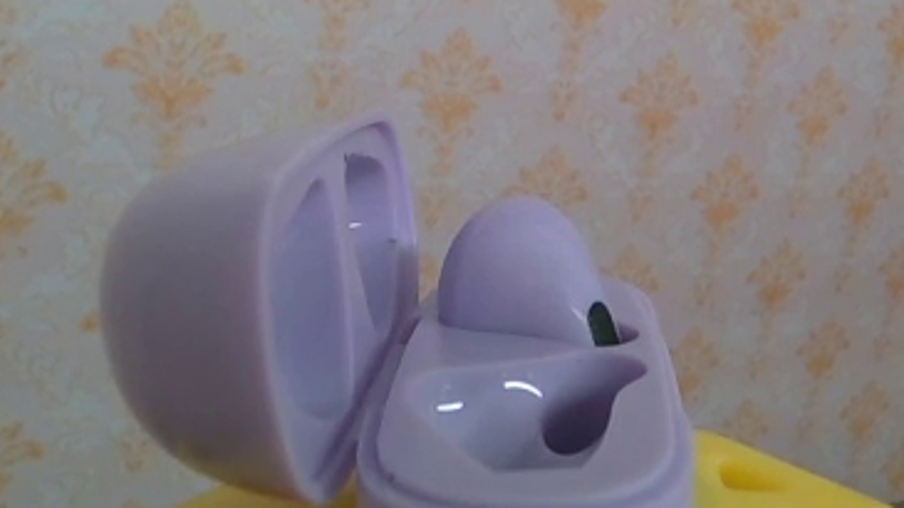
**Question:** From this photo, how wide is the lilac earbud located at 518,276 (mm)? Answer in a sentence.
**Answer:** The real-world width of the lilac earbud located at 518,276 is close to 12 millimetres.

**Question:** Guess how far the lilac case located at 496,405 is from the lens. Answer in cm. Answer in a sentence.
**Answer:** The depth of the lilac case located at 496,405 is 6.6 centimetres.

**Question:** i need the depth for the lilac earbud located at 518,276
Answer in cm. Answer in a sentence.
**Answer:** Seen from the camera, the lilac earbud located at 518,276 lies at a depth of 7.5 centimetres.

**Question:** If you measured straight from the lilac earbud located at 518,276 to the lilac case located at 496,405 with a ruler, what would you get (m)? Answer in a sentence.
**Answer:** The distance separating the lilac earbud located at 518,276 and the lilac case located at 496,405 is roughly 0.012 metres.

